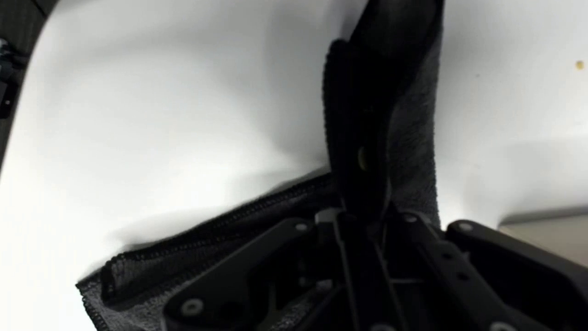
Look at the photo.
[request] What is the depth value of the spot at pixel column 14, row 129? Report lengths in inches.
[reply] 6.9
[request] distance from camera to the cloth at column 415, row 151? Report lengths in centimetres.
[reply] 15.7
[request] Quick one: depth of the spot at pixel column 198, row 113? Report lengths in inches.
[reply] 6.9
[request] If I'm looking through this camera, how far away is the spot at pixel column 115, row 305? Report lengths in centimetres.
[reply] 18.5
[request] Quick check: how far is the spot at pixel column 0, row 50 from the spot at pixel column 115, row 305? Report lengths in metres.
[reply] 0.142
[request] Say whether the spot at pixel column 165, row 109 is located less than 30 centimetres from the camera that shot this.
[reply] Yes.
